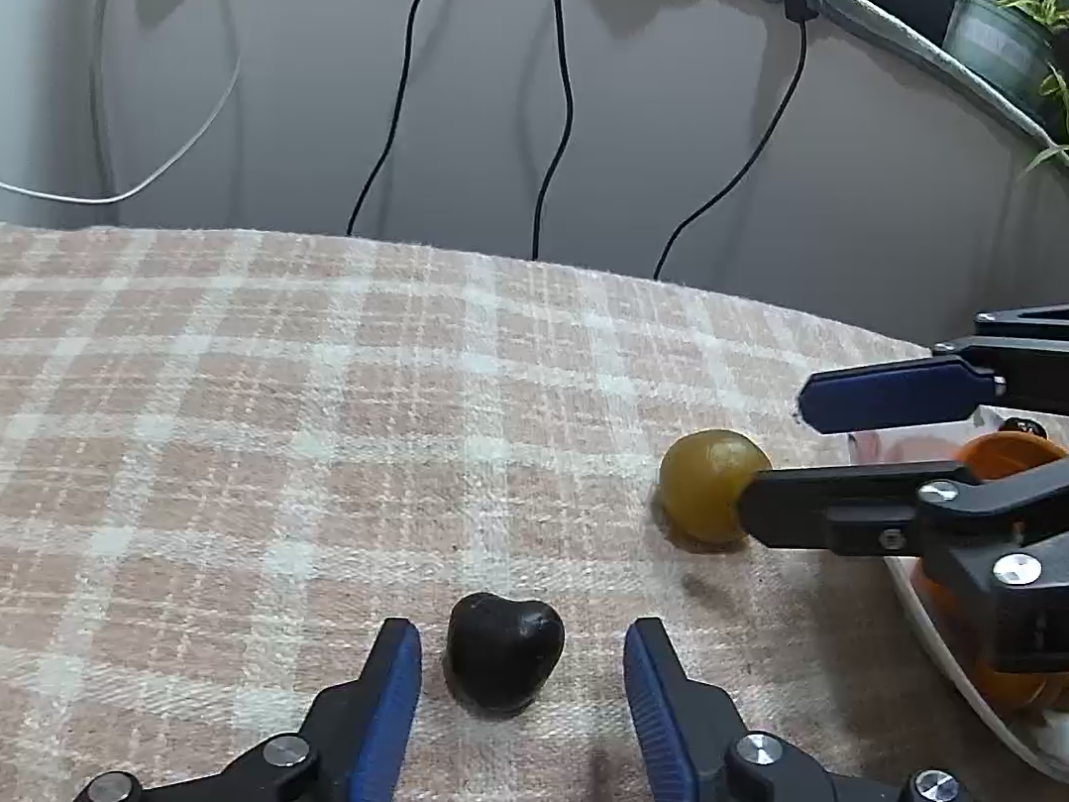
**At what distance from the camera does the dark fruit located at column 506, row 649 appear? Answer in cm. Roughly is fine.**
12 centimeters.

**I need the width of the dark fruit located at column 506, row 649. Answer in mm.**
23 millimeters.

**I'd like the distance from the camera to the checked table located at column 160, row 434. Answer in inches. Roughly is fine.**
6 inches.

